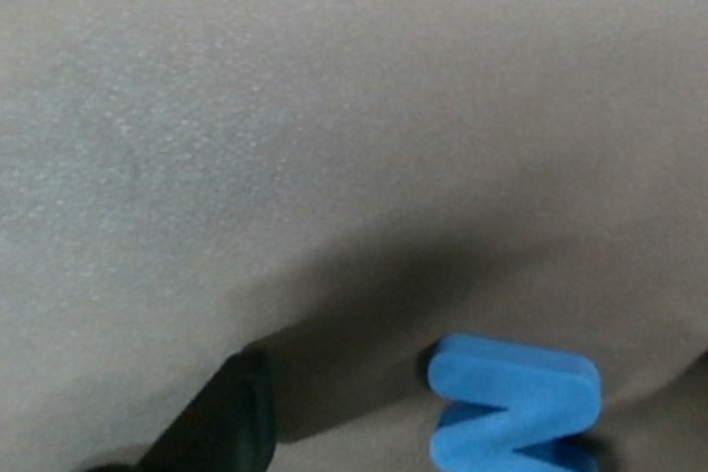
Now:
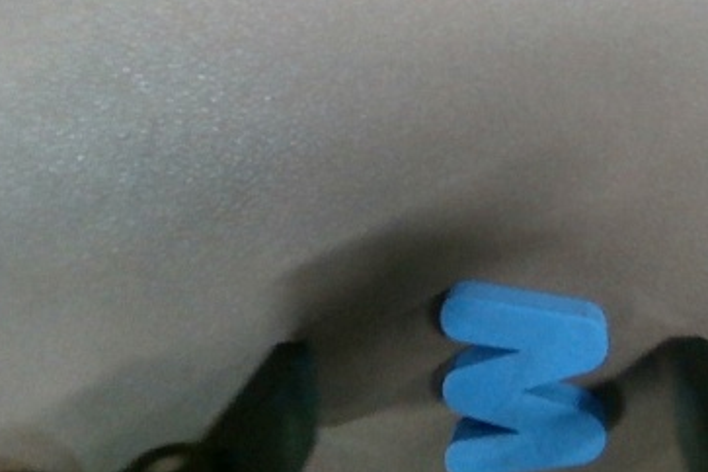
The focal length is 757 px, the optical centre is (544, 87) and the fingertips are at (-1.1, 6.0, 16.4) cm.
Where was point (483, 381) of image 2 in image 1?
[470, 440]
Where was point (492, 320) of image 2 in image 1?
[480, 377]
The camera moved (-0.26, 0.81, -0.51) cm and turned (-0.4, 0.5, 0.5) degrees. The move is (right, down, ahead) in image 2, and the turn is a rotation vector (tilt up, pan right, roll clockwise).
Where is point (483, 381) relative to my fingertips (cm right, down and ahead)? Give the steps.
In image 1: (470, 440)
Lens distortion: small
With the camera's turn undone = (470, 440) rotated by (0.4, -0.5, -0.5) degrees = (467, 435)
Shift in y = 435 - 381 = 54 px
Pixels from centre = 435 - 87 = 348 px
Depth = (focal length * move down - pixels from centre * move ahead) / shift = (757 * 0.81 - 348 * (-0.51)) / 54 = (613.17 - (-177.48)) / 54 = 790.65 / 54 = 14.6 cm
Right of the camera = (x - centre x) * depth / focal length = (483 - 544) * 14.6 / 757 = -1.2 cm
Down from the camera = (y - centre y) * depth / focal length = (381 - 87) * 14.6 / 757 = 5.7 cm
From the fingertips = (right, down, depth) - fingertips = (-1.2, 5.7, 14.6) - (-1.1, 6.0, 16.4) = (-0.1, -0.3, -1.8) cm
Would the fingertips close on that exact spot? yes
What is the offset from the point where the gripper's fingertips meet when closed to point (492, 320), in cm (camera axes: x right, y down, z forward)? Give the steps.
In image 1: (480, 377)
Lens distortion: small
With the camera's turn undone = (480, 377) rotated by (0.4, -0.5, -0.5) degrees = (476, 372)
Shift in y = 372 - 320 = 52 px
Pixels from centre = 372 - 87 = 285 px
Depth = (focal length * move down - pixels from centre * move ahead) / shift = (757 * 0.81 - 285 * (-0.51)) / 52 = (613.17 - (-145.35)) / 52 = 758.52 / 52 = 14.6 cm
Right of the camera = (x - centre x) * depth / focal length = (492 - 544) * 14.6 / 757 = -1.0 cm
Down from the camera = (y - centre y) * depth / focal length = (320 - 87) * 14.6 / 757 = 4.5 cm
From the fingertips = (right, down, depth) - fingertips = (-1.0, 4.5, 14.6) - (-1.1, 6.0, 16.4) = (0.1, -1.5, -1.8) cm
Would the fingertips close on that exact spot? maybe
